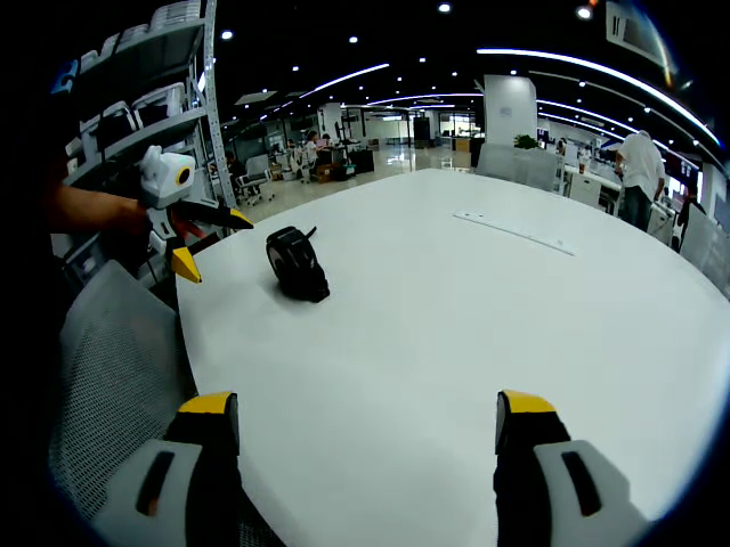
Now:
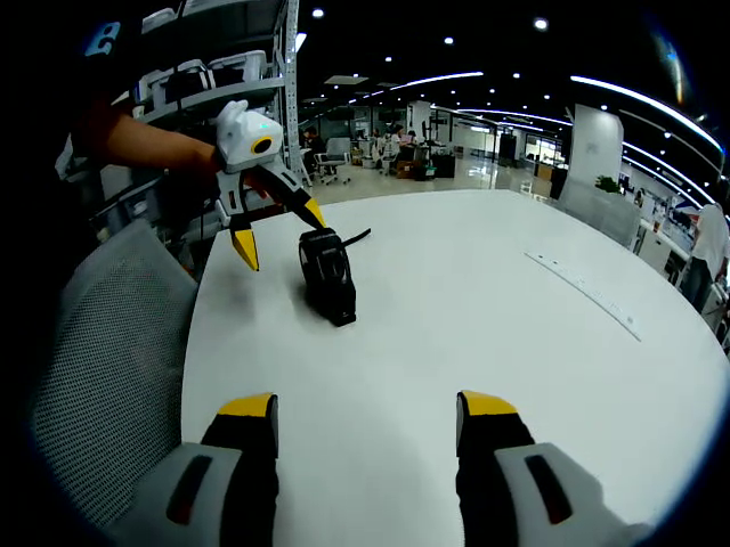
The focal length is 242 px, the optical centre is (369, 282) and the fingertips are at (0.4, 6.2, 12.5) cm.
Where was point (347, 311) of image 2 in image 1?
[322, 288]
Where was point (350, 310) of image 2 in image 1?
[324, 287]
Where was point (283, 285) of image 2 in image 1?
[257, 287]
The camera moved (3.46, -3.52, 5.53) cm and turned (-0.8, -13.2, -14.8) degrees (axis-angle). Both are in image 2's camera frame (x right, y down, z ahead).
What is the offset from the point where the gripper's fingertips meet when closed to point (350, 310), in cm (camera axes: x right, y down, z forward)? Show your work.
In image 1: (324, 287)
Lens distortion: small
Without the rotation = (324, 287) rotated by (0.8, 13.2, 14.8) degrees = (380, 279)
Disparity in y = 279 - 310 = -31 px
Pixels from centre = 279 - 282 = -3 px
Depth = (focal length × move down - pixels from centre × move ahead) / disparity = (242 × (-3.52) - (-3) × 5.53) / (-31) = (-851.84 - (-16.59)) / (-31) = -835.25 / (-31) = 26.9 cm
Right of the camera = (x - centre x) × depth / focal length = (350 - 369) × 26.9 / 242 = -2.1 cm
Down from the camera = (y - centre y) × depth / focal length = (310 - 282) × 26.9 / 242 = 3.1 cm
From the fingertips = (right, down, depth) - fingertips = (-2.1, 3.1, 26.9) - (0.4, 6.2, 12.5) = (-2.5, -3.1, 14.4) cm
Between the fingers? no
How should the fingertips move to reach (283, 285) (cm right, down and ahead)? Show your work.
In image 1: (257, 287)
Lens distortion: too large to triangulate
Depth by eye ≈ 32.8 cm
Right of the camera ≈ -12.2 cm
Down from the camera ≈ 0.4 cm
From the fingertips = (right, down, depth) - fingertips = (-12.2, 0.4, 32.8) - (0.4, 6.2, 12.5) = (-12.6, -5.8, 20.3) cm
Between the fingers? no
